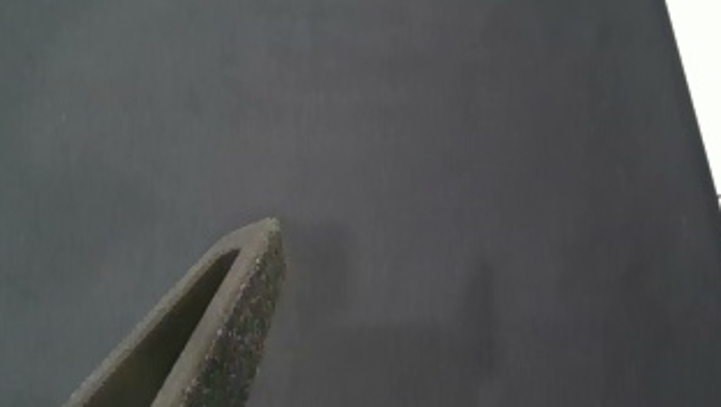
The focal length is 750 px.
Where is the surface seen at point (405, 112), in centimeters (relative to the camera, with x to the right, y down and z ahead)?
(2.6, -5.0, 42.6)

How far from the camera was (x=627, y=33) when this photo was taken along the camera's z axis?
1.585 ft

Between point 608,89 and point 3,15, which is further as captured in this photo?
point 608,89

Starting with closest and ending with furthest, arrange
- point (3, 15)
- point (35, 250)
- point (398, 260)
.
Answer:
point (35, 250) < point (398, 260) < point (3, 15)

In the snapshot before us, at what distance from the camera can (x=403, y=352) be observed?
1.187ft

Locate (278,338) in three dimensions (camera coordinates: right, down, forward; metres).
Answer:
(-0.037, 0.063, 0.357)

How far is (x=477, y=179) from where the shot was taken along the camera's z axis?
41.3 cm

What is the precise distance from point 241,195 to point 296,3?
12.6 cm

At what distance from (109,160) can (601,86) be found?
28.1 centimetres

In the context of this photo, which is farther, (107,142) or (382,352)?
(107,142)

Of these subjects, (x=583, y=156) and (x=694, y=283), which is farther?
(x=583, y=156)

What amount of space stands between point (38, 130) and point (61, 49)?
47 millimetres

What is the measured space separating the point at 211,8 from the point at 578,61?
0.709ft

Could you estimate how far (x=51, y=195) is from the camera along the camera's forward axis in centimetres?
37.1

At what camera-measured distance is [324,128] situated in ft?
1.351

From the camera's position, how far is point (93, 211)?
14.57 inches

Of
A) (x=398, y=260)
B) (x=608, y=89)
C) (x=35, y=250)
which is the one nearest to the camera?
(x=35, y=250)

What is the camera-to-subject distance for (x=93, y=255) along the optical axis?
360mm

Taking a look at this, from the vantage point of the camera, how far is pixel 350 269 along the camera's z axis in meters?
0.378

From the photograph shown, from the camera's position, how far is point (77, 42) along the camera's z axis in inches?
16.20

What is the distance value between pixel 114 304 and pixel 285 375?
0.261ft

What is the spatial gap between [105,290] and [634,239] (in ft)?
0.895

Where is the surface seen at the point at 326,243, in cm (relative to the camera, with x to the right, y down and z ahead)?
(-1.5, 2.0, 38.2)
